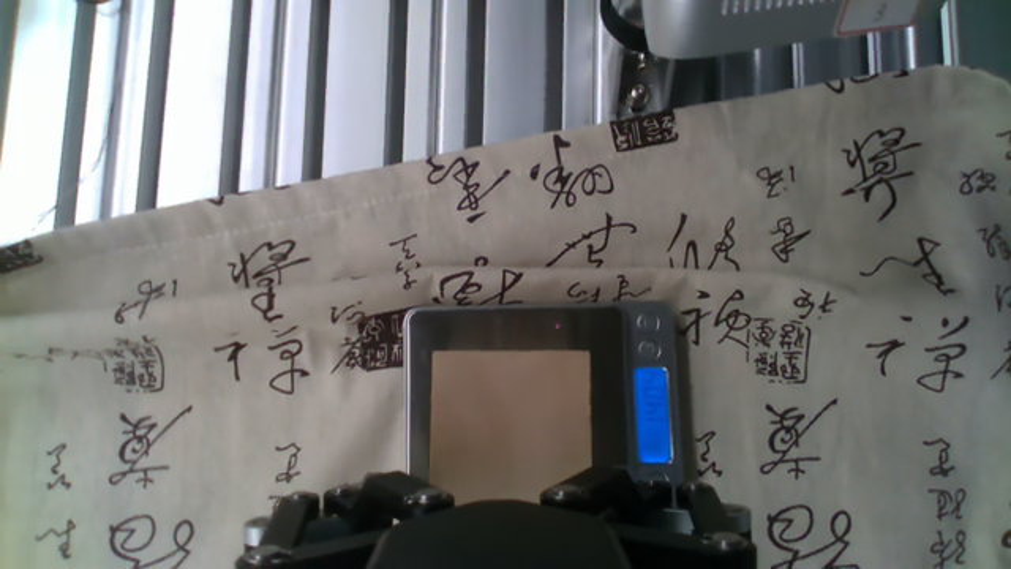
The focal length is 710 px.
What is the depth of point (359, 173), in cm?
34.3
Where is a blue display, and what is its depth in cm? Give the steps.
Location: (651, 376)
Endpoints: (650, 369), (656, 464)
Size in pixels = sqrt((656 - 650)^2 + (464 - 369)^2) = 95 px
Real size ≈ 4.2 cm
Depth = focal length * real size / size in pixels = 710 * 4.2 / 95 = 31.4 cm
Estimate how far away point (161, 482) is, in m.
0.328
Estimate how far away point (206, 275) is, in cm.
33.8
